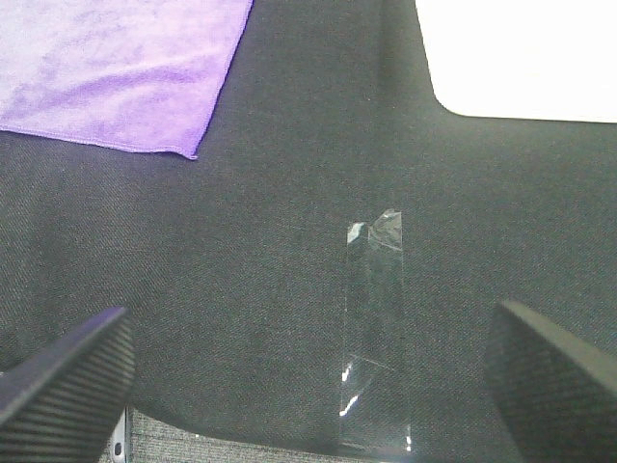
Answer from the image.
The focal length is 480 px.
The towel at column 125, row 74 lies ahead of the gripper tips, along the gripper axis, by 390 millimetres.
Compared with the fingertips, the towel at column 125, row 74 sits off to the side by 169 millimetres to the left.
Judging by the wrist camera, the tool tip reaches alignment with the towel at column 125, row 74 by moving up.
